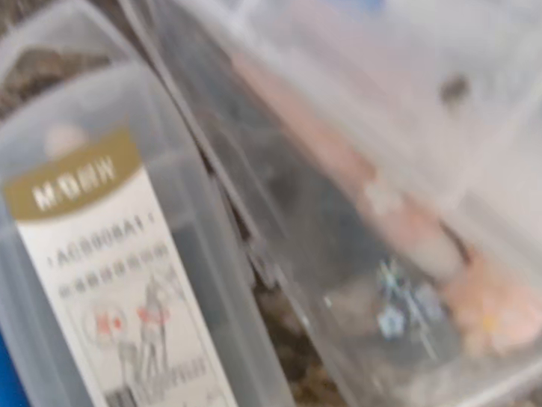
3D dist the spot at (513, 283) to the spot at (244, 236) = 4.8 cm.
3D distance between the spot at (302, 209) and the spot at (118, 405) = 4.9 cm.
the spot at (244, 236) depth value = 10.1 cm.
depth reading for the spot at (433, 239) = 8.9 cm.
